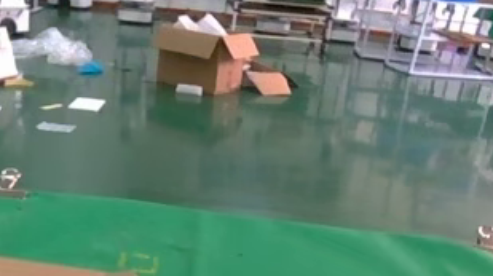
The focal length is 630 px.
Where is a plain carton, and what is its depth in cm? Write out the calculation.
Position in the image: (200, 59)
Edge pixels: (158, 56), (243, 66)
Span in pixels = √((243 - 158)² + (66 - 56)²) = 86 px
True span ≈ 59.0 cm
Depth = focal length × true span / span in pixels = 630 × 59.0 / 86 = 432.2 cm
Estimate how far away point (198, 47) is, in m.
4.085
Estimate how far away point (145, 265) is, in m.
0.624
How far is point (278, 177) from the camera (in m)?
3.083
